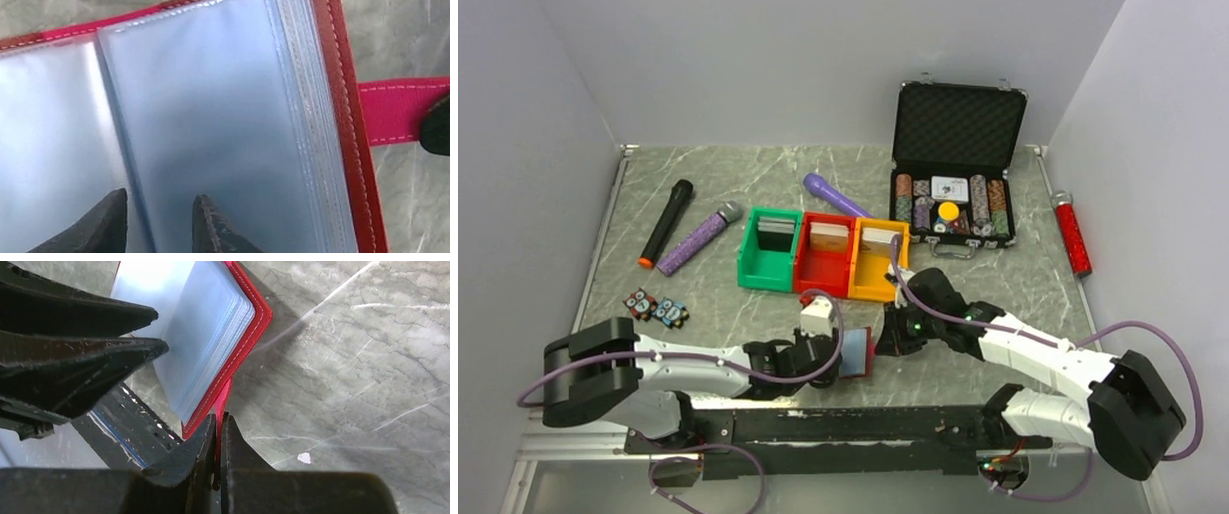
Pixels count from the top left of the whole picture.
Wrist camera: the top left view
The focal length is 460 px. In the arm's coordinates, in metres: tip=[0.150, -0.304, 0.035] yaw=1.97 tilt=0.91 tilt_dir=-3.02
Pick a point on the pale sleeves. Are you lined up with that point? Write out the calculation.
Pale sleeves: pixel (4, 160)
Spot straight below the gripper: (151, 200)
Gap right in the picture ≈ -0.047 m
Gap up in the picture ≈ 0.014 m
Picture right, in the arm's axes = (cos(yaw), sin(yaw)) = (cos(1.97), sin(1.97)) = (-0.389, 0.921)
Picture up, in the arm's axes = (-sin(yaw), cos(yaw)) = (-0.921, -0.389)
Move = gap right × picture right + gap up × picture up = -0.047 × (-0.389, 0.921) + 0.014 × (-0.921, -0.389) = (0.005, -0.049) m
Target = tip + move = (0.150, -0.304) + (0.005, -0.049) = (0.155, -0.353) m
Length of the move = √(0.005² + (-0.049)²) = 0.049 m
Lined up (within 0.02 m)? 0.049 ≥ 0.02, so no
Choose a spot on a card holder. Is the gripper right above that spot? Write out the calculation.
Card holder: pixel (348, 160)
Spot straight below the gripper: (151, 200)
Gap right in the picture ≈ 0.058 m
Gap up in the picture ≈ 0.015 m
Picture right, in the arm's axes = (cos(yaw), sin(yaw)) = (cos(1.97), sin(1.97)) = (-0.389, 0.921)
Picture up, in the arm's axes = (-sin(yaw), cos(yaw)) = (-0.921, -0.389)
Move = gap right × picture right + gap up × picture up = 0.058 × (-0.389, 0.921) + 0.015 × (-0.921, -0.389) = (-0.036, 0.048) m
Target = tip + move = (0.150, -0.304) + (-0.036, 0.048) = (0.114, -0.256) m
Length of the move = √((-0.036)² + 0.048²) = 0.060 m
Lined up (within 0.02 m)? 0.060 ≥ 0.02, so no
